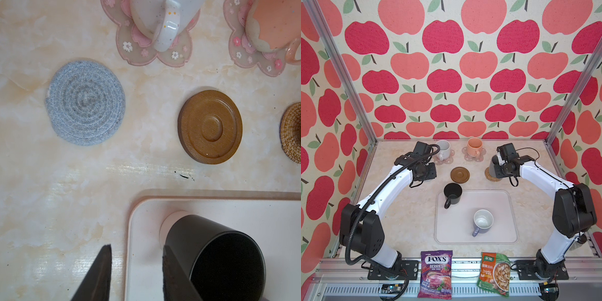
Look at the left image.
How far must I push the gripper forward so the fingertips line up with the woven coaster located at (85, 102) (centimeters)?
18.1 cm
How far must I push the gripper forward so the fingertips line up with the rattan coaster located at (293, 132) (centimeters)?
23.4 cm
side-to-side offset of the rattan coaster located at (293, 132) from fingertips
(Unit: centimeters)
28.8 cm right
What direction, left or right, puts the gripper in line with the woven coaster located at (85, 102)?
left
